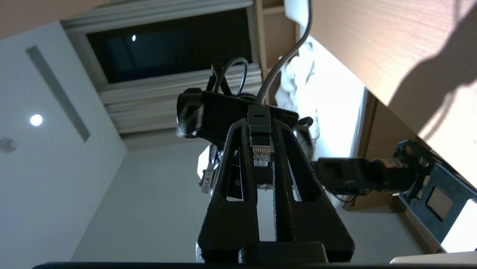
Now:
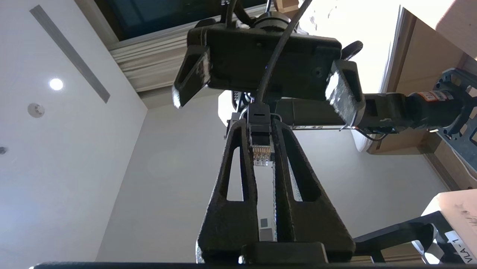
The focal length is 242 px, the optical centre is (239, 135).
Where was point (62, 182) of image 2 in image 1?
[18, 225]
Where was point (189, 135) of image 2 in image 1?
[167, 180]
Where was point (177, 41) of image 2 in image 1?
[166, 89]
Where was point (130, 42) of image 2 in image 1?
[119, 86]
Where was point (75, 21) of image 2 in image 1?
[68, 62]
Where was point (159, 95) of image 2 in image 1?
[141, 137]
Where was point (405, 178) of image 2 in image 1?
[379, 237]
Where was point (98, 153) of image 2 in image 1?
[66, 194]
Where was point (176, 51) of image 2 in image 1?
[163, 98]
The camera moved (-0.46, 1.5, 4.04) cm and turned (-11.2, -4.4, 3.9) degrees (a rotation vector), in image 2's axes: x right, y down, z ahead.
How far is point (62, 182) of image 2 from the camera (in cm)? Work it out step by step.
Same point in image 1: (18, 225)
Lens distortion: small
Corrected for the turn = (18, 225) rotated by (11.2, 4.4, -3.9) degrees = (65, 183)
Disparity in x = 65 - 62 = 3 px, too small to triangulate
Estimated depth ≈ 186.2 cm
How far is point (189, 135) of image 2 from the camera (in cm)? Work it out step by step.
Same point in image 1: (167, 180)
Lens distortion: small
Corrected for the turn = (167, 180) rotated by (11.2, 4.4, -3.9) degrees = (189, 136)
Disparity in y = 136 - 135 = 1 px, too small to triangulate
Estimated depth ≈ 265.1 cm
